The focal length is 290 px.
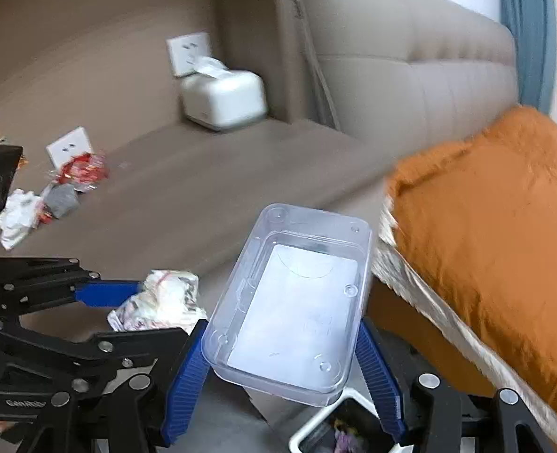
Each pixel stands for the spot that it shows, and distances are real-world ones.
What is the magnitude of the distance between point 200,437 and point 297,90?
1.022 meters

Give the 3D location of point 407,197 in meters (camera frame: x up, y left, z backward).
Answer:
(0.082, -0.339, -0.707)

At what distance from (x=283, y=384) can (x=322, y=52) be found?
65.5cm

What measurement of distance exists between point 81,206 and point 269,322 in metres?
0.398

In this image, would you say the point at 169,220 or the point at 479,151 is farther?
the point at 479,151

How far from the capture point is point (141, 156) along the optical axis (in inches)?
18.34

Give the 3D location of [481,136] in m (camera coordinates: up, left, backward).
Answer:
(0.414, -0.865, -0.978)

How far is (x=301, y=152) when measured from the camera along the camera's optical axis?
392 mm

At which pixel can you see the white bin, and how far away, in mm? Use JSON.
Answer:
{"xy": [349, 452], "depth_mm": 630}

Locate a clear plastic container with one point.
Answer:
[292, 299]

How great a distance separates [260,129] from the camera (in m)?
0.475

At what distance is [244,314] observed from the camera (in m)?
0.127

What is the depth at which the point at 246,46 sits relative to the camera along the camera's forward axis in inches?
18.18

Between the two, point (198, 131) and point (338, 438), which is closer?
point (198, 131)

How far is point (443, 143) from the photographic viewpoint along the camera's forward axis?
815 millimetres

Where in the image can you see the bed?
(544,275)

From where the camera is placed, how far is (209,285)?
0.872ft

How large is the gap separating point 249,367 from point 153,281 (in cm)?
8.5

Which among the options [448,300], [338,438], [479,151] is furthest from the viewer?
[479,151]

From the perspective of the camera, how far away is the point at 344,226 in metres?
0.146
